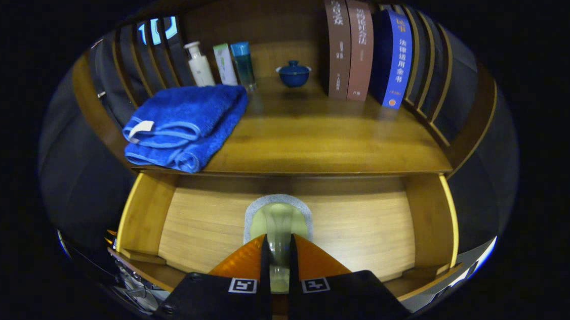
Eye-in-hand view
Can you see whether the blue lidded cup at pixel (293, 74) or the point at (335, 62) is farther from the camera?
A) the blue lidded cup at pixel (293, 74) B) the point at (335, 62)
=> A) the blue lidded cup at pixel (293, 74)
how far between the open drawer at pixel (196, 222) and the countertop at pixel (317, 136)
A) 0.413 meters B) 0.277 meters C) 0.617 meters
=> B) 0.277 meters
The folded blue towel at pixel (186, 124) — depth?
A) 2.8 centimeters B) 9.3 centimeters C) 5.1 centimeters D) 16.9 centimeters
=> D) 16.9 centimeters
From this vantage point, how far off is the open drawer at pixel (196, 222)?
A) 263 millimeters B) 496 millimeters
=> A) 263 millimeters
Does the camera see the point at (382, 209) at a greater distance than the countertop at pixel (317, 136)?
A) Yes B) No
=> A) Yes
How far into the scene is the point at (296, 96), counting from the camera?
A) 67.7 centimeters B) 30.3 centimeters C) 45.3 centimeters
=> B) 30.3 centimeters
